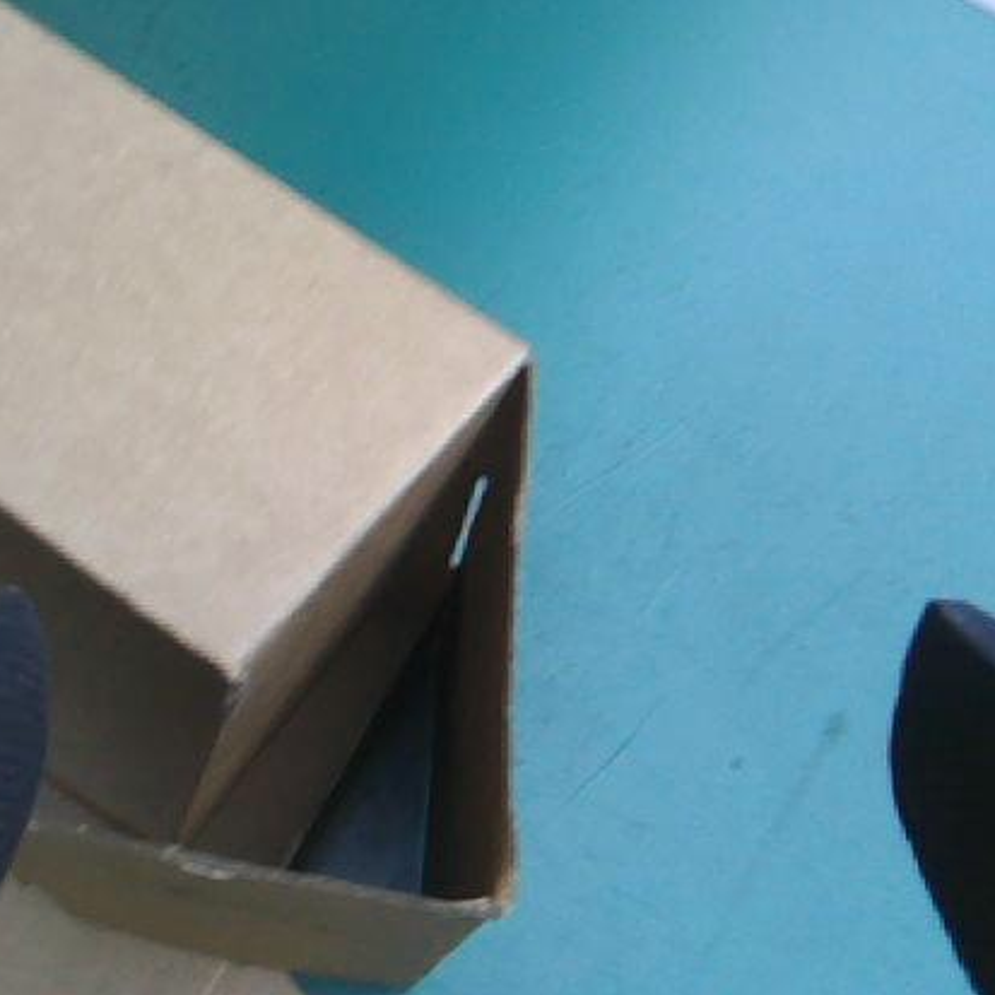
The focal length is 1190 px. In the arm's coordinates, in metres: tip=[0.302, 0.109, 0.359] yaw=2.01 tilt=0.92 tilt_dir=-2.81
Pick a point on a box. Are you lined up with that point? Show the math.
Box: at (234, 377)
Going straight down, the gripper lands at: (342, 932)
Gap right in the picture ≈ -0.035 m
Gap up in the picture ≈ 0.090 m
Picture right, in the arm's axes = (cos(yaw), sin(yaw)) = (cos(2.01), sin(2.01)) = (-0.425, 0.905)
Picture up, in the arm's axes = (-sin(yaw), cos(yaw)) = (-0.905, -0.425)
Move = gap right * picture right + gap up * picture up = -0.035 * (-0.425, 0.905) + 0.090 * (-0.905, -0.425) = (-0.067, -0.070) m
New position = tip + move = (0.302, 0.109) + (-0.067, -0.070) = (0.235, 0.039) m
Length of the move = sqrt((-0.067)^2 + (-0.070)^2) = 0.097 m
Lined up (within 0.02 m)? 0.097 >= 0.02, so no
